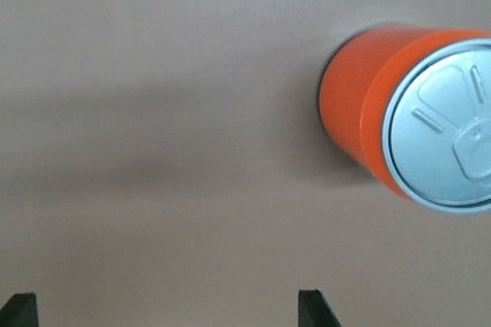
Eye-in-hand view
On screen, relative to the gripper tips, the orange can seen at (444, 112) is higher.
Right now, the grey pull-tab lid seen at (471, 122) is 36.3cm from the gripper tips.
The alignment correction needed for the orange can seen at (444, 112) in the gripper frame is 23.9cm right and 5.4cm up.
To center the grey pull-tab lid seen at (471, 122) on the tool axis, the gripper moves 26.5cm right and 4.4cm up.
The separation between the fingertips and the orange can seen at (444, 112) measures 34.6cm.
